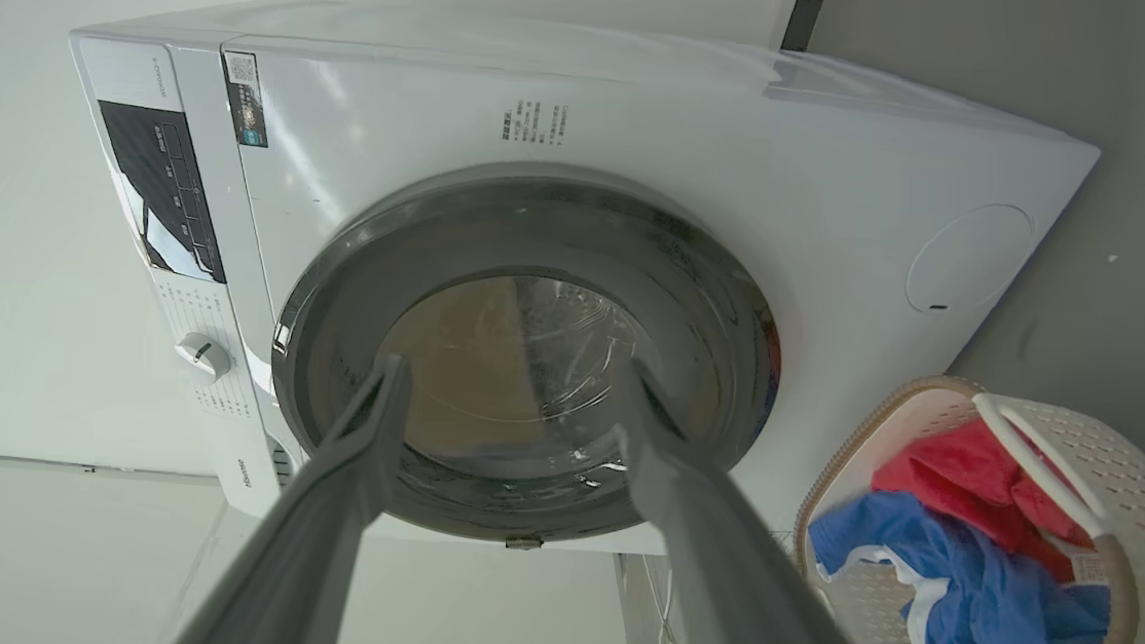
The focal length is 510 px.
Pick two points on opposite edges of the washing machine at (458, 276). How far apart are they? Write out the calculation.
Real span ≈ 81.6 cm
Endpoints: (136, 247), (979, 324)
Span in the image = sqrt((979 - 136)^2 + (324 - 247)^2) = 847 px
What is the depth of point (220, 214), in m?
0.43
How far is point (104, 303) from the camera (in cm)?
115.1
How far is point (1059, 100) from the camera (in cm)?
44.3
